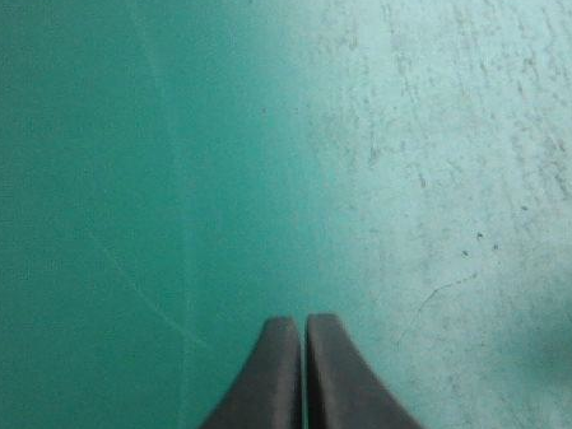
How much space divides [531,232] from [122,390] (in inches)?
9.90

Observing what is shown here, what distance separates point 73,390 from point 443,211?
0.790ft

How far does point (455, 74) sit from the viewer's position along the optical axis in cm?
39.3

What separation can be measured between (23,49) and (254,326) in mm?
262

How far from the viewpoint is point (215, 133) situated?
408mm

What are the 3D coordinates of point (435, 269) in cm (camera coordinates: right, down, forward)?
(8.5, 3.1, 36.1)

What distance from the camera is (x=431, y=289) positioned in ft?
1.176

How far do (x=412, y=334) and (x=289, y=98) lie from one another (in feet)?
0.547

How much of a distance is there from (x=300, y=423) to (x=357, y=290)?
0.867ft

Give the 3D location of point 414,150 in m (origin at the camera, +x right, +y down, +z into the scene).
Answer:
(0.079, -0.039, 0.384)

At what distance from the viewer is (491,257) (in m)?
0.358

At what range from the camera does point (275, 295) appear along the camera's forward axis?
0.372 meters

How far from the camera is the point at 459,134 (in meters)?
0.382

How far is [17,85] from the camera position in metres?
0.442

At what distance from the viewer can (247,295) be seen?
37.4 centimetres

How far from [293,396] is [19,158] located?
1.254ft

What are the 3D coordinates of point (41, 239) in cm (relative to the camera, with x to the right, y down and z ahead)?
(-15.6, 1.6, 40.6)

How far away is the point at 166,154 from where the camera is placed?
1.343 feet
